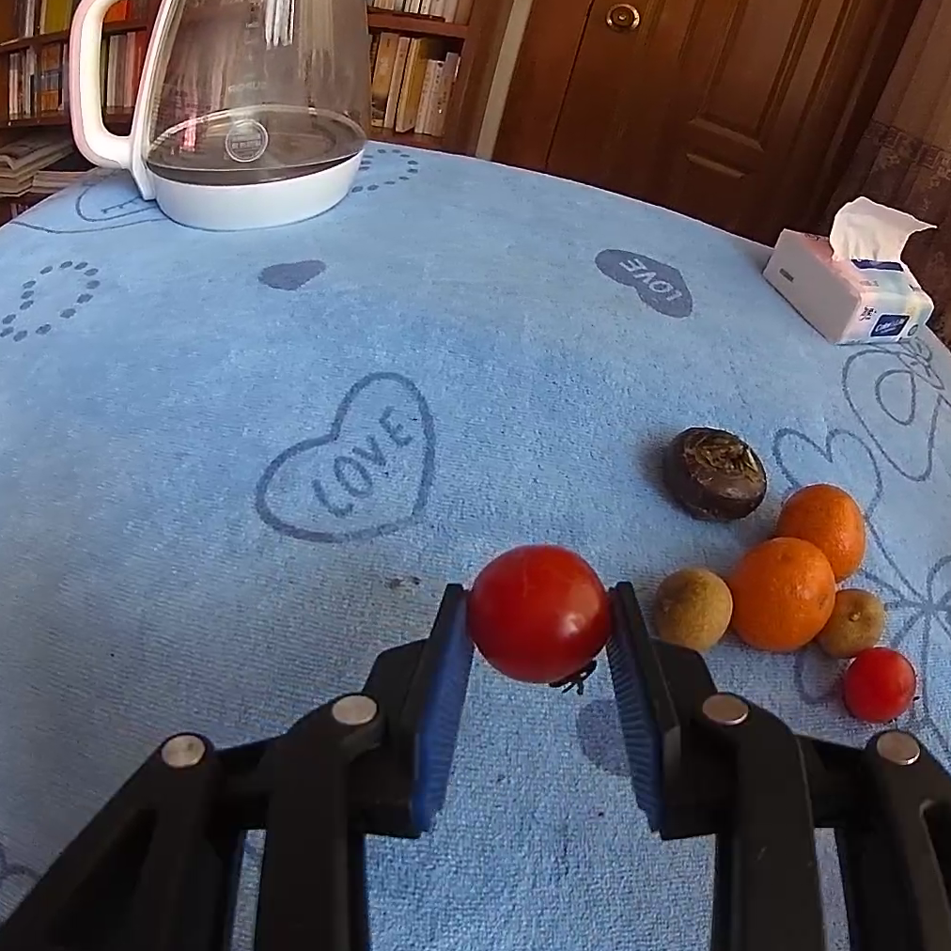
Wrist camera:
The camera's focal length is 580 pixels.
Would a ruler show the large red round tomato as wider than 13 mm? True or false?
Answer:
true
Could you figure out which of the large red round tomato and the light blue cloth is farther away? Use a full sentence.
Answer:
Of the pair the large red round tomato and the light blue cloth, the one farther out is the light blue cloth.
